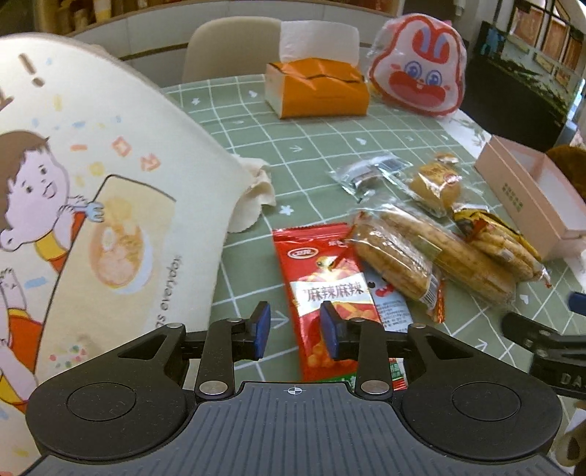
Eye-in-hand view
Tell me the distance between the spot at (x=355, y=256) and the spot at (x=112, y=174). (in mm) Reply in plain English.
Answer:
The straight-line distance between the spot at (x=355, y=256) and the spot at (x=112, y=174) is 174 mm.
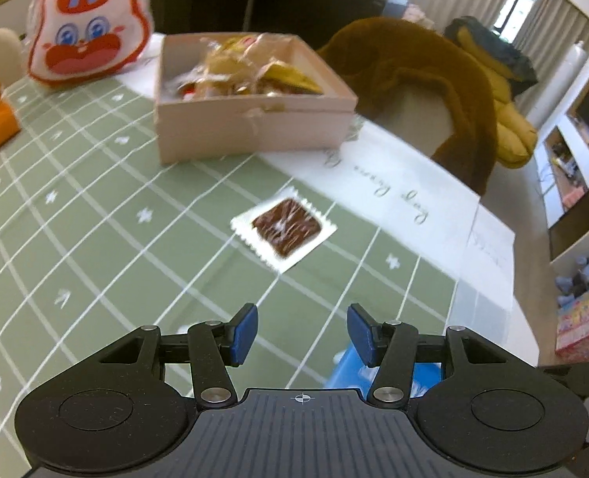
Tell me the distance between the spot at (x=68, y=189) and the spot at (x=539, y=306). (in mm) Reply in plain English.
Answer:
The straight-line distance between the spot at (x=68, y=189) and the spot at (x=539, y=306) is 2221 mm.
